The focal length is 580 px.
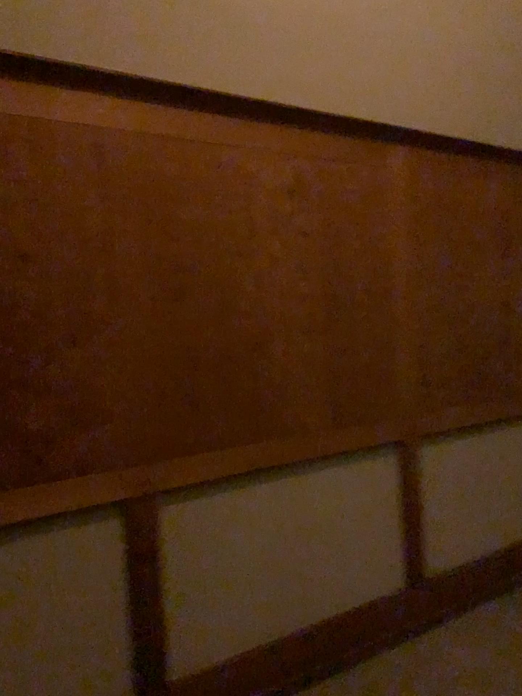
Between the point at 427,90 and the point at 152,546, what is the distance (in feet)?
8.00

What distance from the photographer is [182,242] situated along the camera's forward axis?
2051 millimetres

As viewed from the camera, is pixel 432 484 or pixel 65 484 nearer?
pixel 65 484

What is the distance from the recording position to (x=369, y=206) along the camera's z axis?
2.58 meters

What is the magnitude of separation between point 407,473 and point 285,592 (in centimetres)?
82

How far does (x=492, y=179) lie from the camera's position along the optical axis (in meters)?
3.13

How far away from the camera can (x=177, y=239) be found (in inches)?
80.3

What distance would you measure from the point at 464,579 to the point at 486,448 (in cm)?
67

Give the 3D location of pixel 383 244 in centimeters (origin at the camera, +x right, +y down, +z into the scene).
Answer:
(56, -43, 262)

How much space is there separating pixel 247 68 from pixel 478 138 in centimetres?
146

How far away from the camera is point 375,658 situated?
2.41 m

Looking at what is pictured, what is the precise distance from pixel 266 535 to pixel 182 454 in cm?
53

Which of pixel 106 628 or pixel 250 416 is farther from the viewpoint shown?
pixel 250 416

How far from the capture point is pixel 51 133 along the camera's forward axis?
179 centimetres

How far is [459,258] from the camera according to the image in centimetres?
294

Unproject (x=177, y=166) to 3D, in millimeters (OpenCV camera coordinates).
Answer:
(-293, -615, 2039)

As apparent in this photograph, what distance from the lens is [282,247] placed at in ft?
7.56

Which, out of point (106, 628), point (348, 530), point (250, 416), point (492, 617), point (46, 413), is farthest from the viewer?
point (492, 617)

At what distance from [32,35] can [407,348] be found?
193cm

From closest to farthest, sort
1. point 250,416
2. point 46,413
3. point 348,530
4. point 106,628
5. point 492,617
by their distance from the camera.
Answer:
point 46,413
point 106,628
point 250,416
point 348,530
point 492,617

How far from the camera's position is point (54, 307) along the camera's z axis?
1.79 meters

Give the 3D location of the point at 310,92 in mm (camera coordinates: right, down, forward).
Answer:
(210, -1040, 2426)

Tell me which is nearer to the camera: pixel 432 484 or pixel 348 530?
pixel 348 530
